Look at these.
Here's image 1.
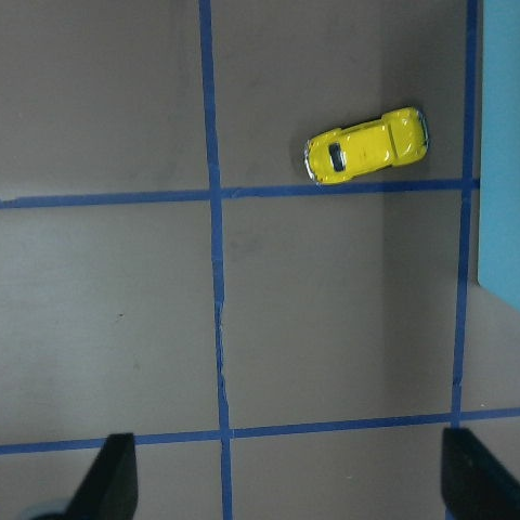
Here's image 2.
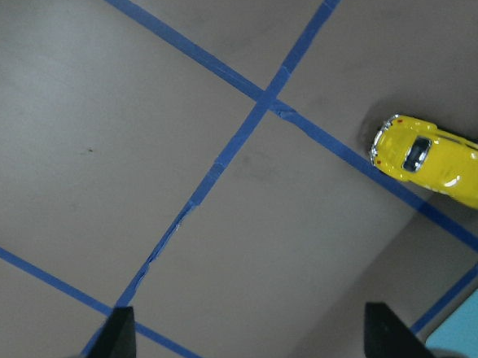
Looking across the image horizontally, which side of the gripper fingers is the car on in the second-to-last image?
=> right
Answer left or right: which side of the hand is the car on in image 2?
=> right
